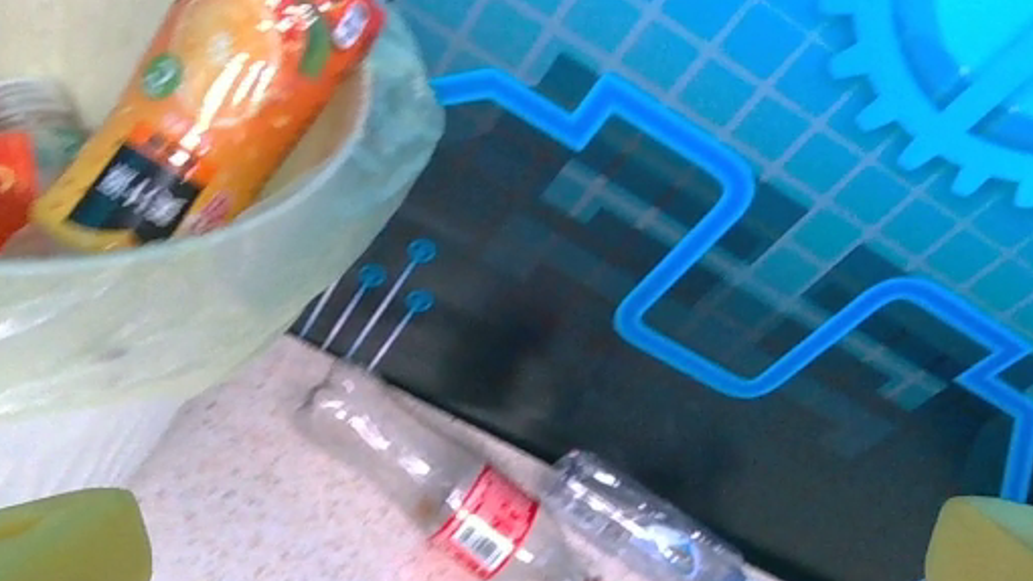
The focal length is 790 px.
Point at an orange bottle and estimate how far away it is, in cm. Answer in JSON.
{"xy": [209, 86], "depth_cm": 24.8}
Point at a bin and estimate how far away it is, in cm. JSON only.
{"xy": [181, 308], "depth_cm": 21.1}
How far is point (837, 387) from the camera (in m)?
0.543
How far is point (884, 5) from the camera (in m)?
0.385
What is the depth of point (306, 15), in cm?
25.2
